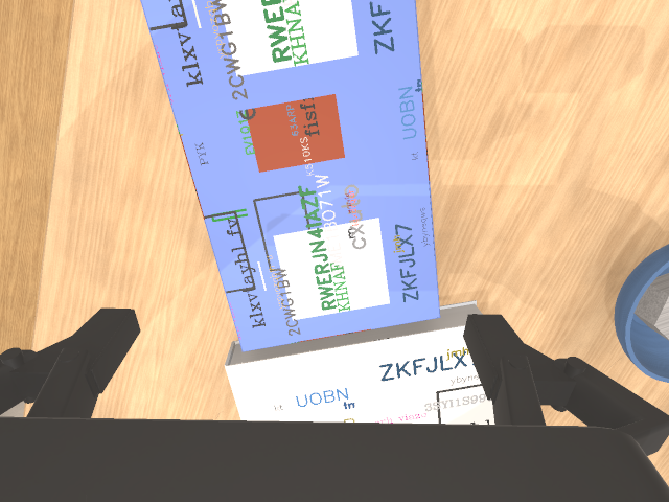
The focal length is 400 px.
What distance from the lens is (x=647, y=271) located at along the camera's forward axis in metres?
0.240

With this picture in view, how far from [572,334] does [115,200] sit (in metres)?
0.314

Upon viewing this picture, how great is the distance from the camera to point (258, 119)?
0.202 meters

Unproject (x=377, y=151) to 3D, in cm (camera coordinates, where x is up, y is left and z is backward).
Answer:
(5.2, -2.3, -21.1)

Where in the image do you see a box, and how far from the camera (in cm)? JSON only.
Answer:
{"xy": [305, 159], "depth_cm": 21.0}

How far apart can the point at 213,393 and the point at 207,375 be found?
0.016m

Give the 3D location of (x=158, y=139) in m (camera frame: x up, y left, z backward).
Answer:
(0.062, 0.098, -0.226)

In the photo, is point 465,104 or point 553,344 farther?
point 553,344

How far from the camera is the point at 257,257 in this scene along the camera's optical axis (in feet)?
0.746

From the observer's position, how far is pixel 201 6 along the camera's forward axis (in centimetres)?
18.3

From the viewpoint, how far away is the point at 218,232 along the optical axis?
22.1 cm

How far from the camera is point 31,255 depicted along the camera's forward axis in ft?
3.392

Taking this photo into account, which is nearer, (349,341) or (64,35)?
(349,341)

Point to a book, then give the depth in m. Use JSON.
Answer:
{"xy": [366, 377], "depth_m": 0.257}

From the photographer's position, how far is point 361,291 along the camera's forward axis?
0.239 m

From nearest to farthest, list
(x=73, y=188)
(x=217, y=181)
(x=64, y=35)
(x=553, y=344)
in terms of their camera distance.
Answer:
(x=217, y=181)
(x=73, y=188)
(x=553, y=344)
(x=64, y=35)

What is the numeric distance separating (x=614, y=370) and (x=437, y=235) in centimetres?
18.0

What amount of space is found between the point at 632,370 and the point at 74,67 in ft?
1.358

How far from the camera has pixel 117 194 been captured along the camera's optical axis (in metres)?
0.235
